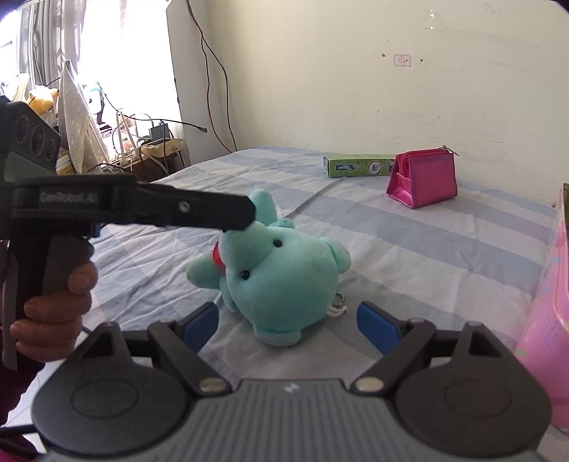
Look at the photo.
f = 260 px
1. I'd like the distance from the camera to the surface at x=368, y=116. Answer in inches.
19.3 inches.
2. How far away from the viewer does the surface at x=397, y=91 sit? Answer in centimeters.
42.1 centimeters.
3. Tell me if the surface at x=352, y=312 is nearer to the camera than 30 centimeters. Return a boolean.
True
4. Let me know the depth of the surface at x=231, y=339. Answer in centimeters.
15.0 centimeters.
